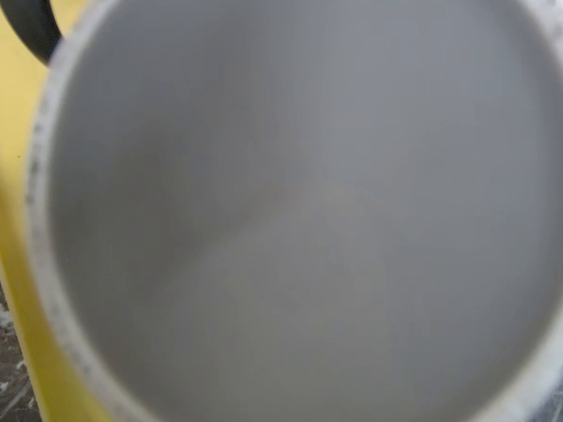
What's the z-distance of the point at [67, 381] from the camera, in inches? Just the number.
5.8

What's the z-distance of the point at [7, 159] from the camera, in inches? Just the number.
6.4

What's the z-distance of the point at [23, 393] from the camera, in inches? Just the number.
6.1

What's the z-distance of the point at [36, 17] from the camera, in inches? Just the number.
3.6

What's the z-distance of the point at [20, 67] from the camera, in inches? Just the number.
6.6

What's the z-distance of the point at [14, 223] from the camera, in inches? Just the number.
6.2

